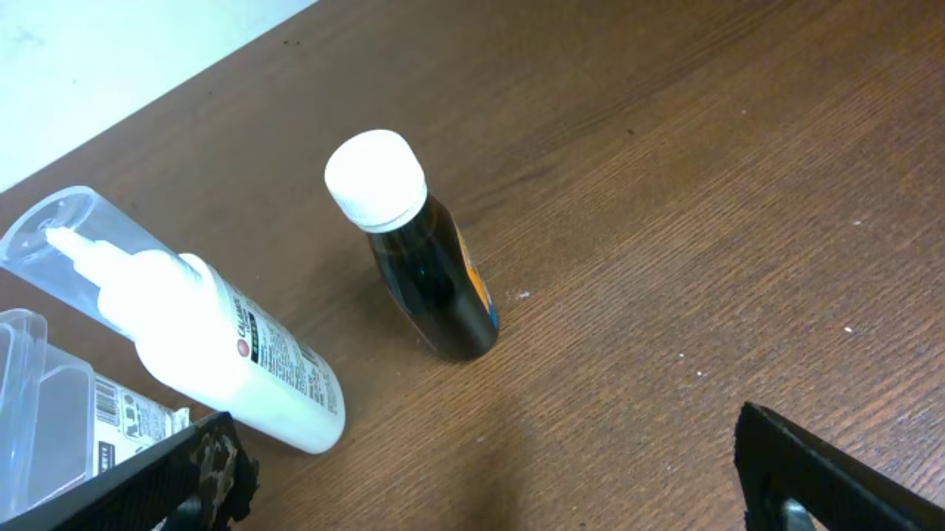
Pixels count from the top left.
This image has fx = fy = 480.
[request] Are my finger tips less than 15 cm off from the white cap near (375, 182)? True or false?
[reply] True.
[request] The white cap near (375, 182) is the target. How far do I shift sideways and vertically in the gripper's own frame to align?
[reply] 2.9 cm left, 3.2 cm up.
